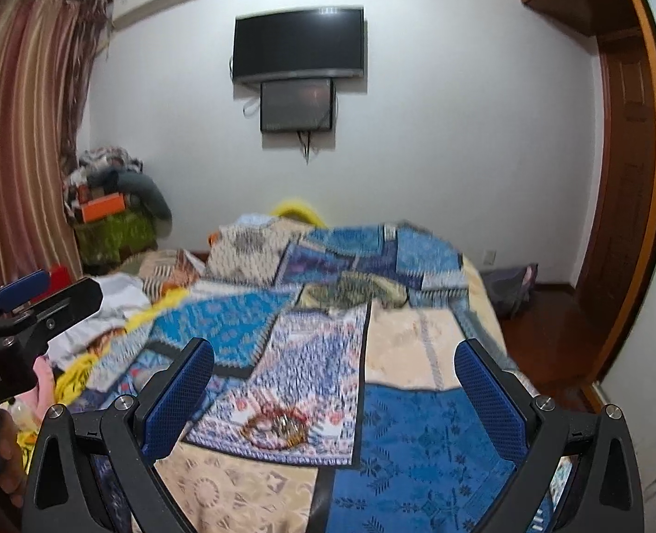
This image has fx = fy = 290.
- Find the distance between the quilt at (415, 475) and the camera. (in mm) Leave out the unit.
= 193
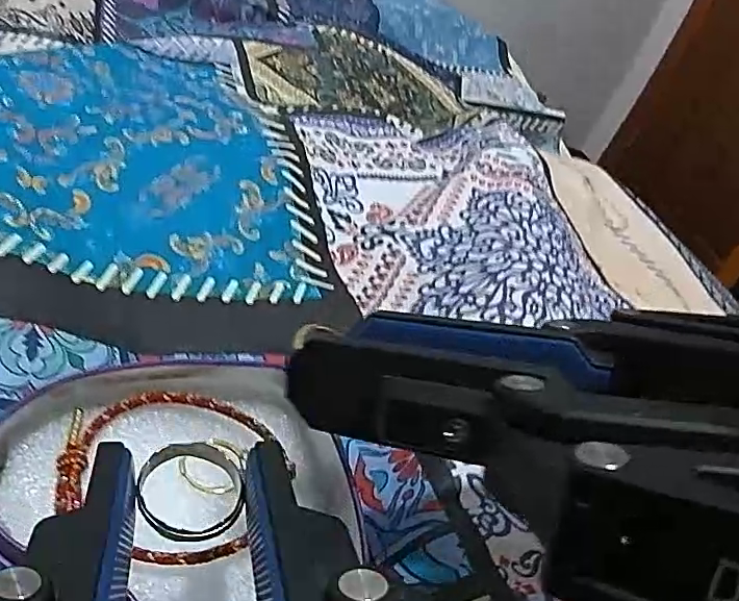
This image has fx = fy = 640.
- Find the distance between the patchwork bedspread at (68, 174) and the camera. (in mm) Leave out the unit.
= 251
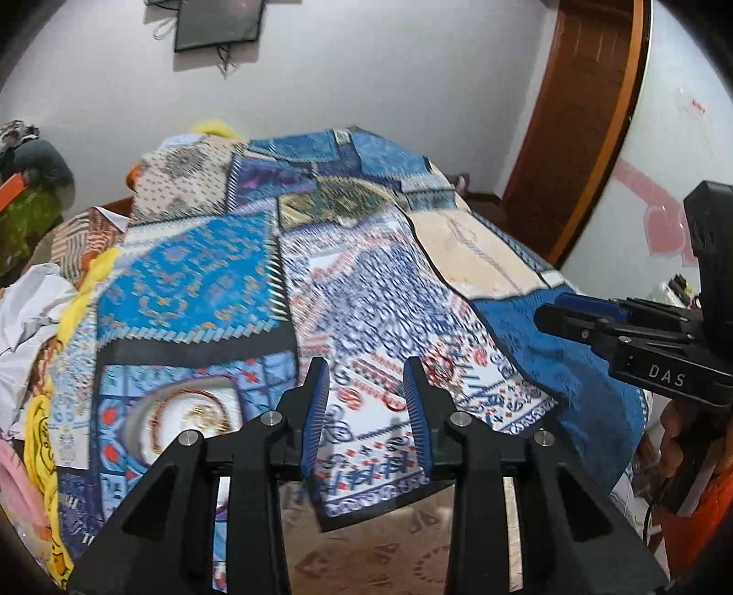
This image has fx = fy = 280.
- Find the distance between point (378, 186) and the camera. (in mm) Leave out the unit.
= 551
